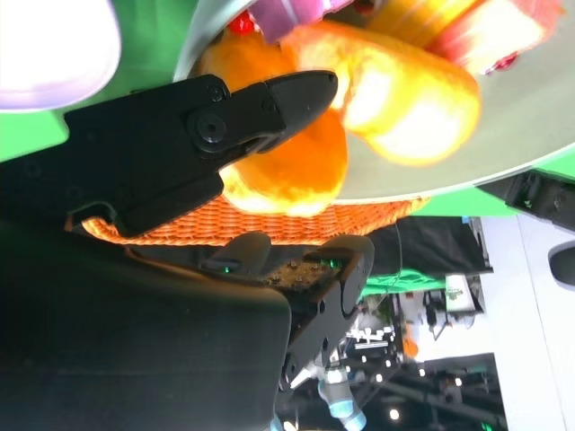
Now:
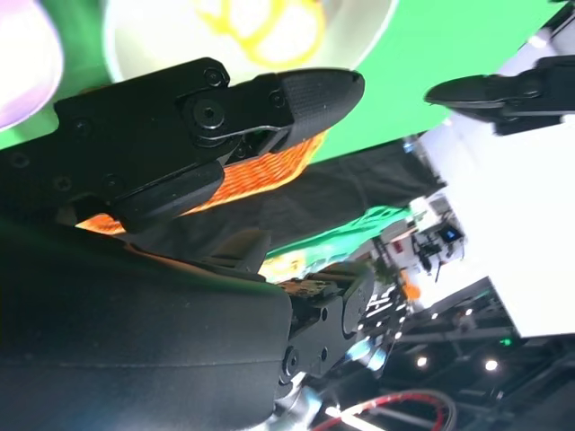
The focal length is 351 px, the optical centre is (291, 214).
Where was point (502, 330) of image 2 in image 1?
[488, 416]
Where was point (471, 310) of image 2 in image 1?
[460, 381]
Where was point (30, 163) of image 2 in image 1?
on the gripper
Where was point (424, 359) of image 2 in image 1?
[397, 413]
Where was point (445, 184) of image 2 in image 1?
[491, 269]
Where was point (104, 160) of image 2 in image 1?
on the gripper
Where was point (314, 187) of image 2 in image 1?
hidden
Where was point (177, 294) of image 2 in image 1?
on the gripper
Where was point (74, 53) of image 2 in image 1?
[140, 50]
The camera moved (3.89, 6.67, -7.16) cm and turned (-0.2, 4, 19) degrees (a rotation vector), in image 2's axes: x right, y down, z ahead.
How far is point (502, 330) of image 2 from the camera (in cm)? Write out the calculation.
Match in image 1: (488, 416)
Lens distortion: small
Corrected for the turn = (488, 416) rotated by (0.2, -4, -19) degrees = (509, 338)
Disparity in y = 338 − 330 = 8 px, too small to triangulate
Depth ≈ 466.4 cm
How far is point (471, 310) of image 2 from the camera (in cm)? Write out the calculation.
Match in image 1: (460, 381)
Lens distortion: small
Corrected for the turn = (460, 381) rotated by (0.2, -4, -19) degrees = (474, 316)
Disparity in y = 316 − 310 = 6 px, too small to triangulate
Depth ≈ 490.1 cm
